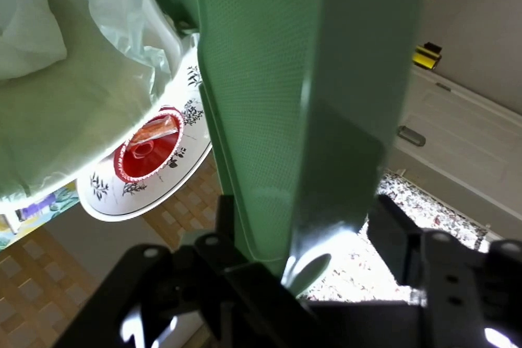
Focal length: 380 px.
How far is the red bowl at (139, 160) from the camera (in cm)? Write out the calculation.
Real size ≈ 14.3 cm
Opposite edges: (118, 177), (183, 119)
Size in the image = √((183 − 118)² + (177 − 119)²) = 87 px
Distance from the camera = focal length × real size / size in the image = 380 × 14.3 / 87 = 62.5 cm
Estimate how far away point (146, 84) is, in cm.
29.1
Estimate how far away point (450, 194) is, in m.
2.118
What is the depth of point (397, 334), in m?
0.085
